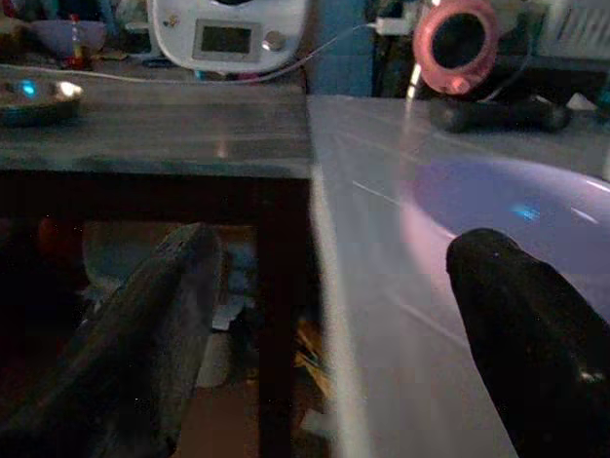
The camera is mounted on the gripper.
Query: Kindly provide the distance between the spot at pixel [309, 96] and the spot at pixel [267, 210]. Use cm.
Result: 29.6 cm
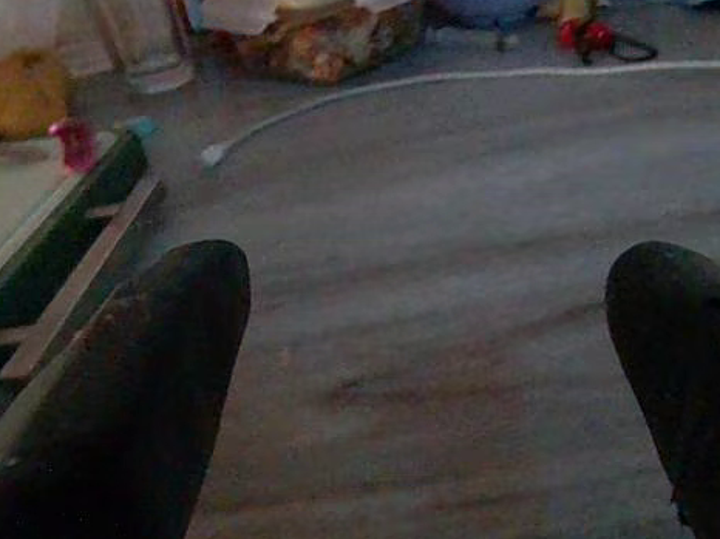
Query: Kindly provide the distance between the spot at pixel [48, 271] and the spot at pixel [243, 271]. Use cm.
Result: 18.8 cm
